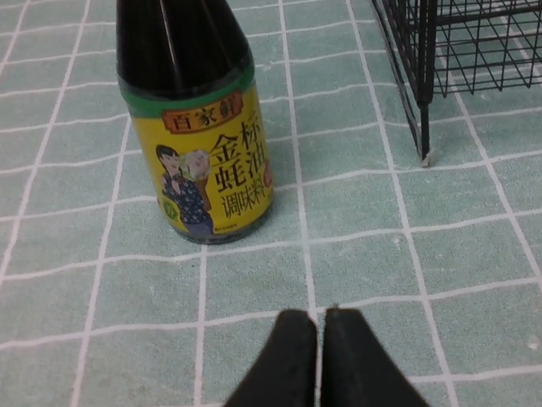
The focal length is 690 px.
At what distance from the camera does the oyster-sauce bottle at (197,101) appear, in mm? 268
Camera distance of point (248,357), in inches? 11
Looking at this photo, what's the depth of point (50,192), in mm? 367
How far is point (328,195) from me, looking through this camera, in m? 0.34
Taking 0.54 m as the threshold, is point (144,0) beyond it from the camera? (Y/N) N
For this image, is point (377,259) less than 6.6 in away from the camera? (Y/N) N
